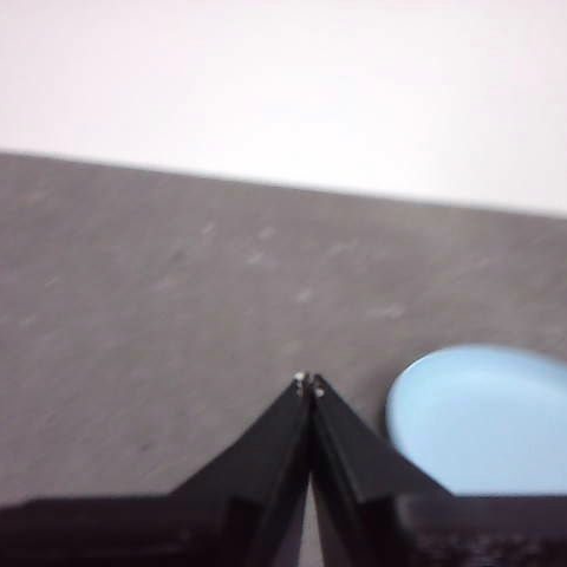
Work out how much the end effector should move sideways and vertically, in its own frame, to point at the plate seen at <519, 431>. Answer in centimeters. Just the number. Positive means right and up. (14, -15)
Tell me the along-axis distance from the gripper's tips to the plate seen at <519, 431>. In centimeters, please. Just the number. 19
